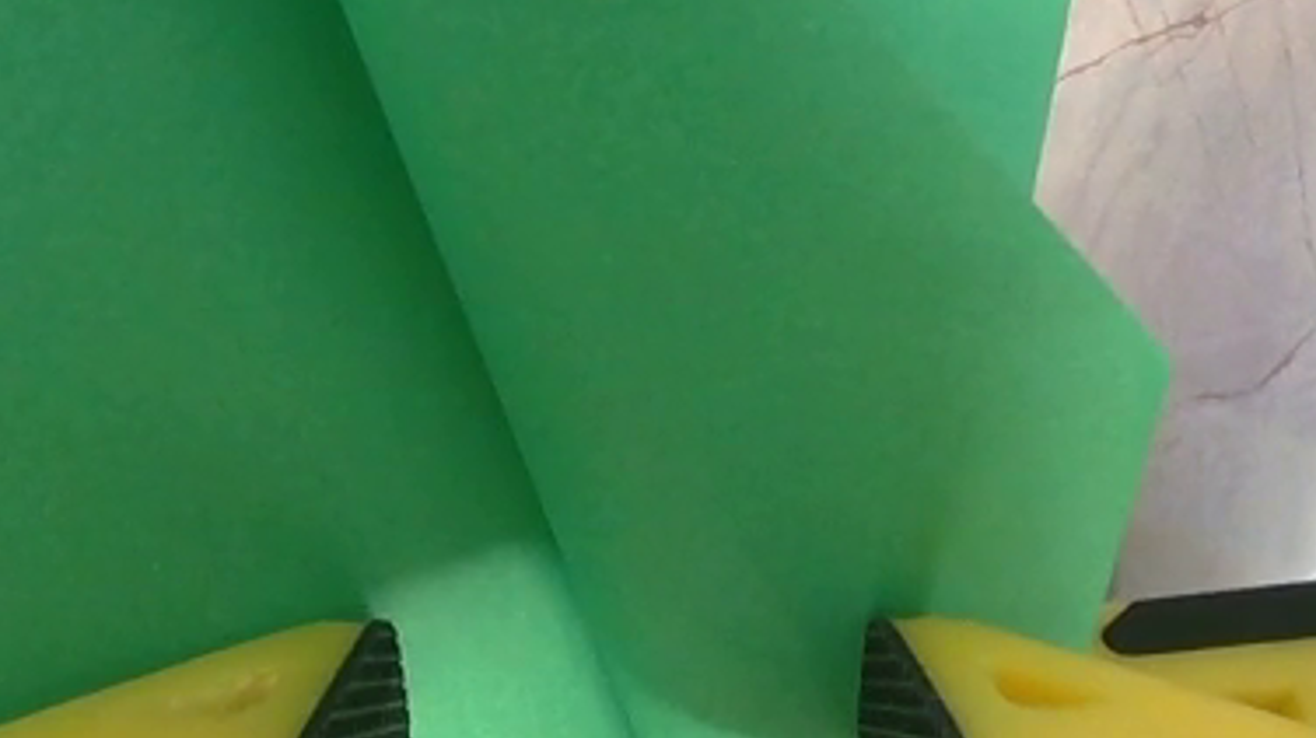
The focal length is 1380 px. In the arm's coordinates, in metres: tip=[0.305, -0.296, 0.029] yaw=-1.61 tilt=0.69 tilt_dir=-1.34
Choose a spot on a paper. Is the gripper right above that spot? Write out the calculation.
Paper: at (463, 208)
Where the gripper would land: (599, 665)
Gap right in the picture ≈ -0.010 m
Gap up in the picture ≈ 0.036 m
Picture right, in the arm's axes = (cos(yaw), sin(yaw)) = (cos(-1.61), sin(-1.61)) = (-0.039, -0.999)
Picture up, in the arm's axes = (-sin(yaw), cos(yaw)) = (0.999, -0.039)
Move = gap right × picture right + gap up × picture up = -0.010 × (-0.039, -0.999) + 0.036 × (0.999, -0.039) = (0.036, 0.009) m
Goal = tip + move = (0.305, -0.296) + (0.036, 0.009) = (0.341, -0.287) m
Length of the move = √(0.036² + 0.009²) = 0.037 m
Lined up (within 0.02 m)? 0.037 ≥ 0.02, so no
